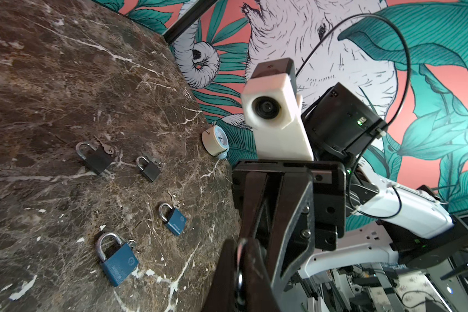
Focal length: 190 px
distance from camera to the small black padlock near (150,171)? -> about 0.367 meters
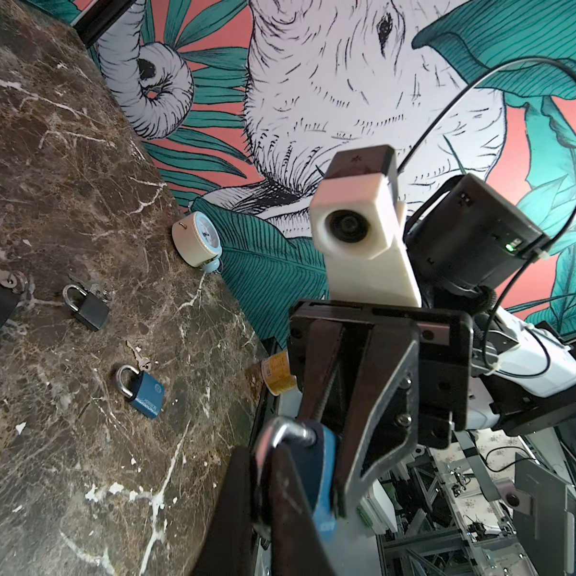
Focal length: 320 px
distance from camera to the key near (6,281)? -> about 0.286 meters
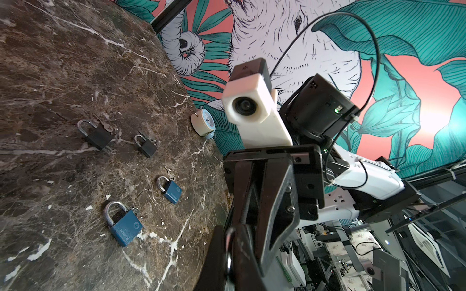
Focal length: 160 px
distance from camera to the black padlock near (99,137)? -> about 0.274 meters
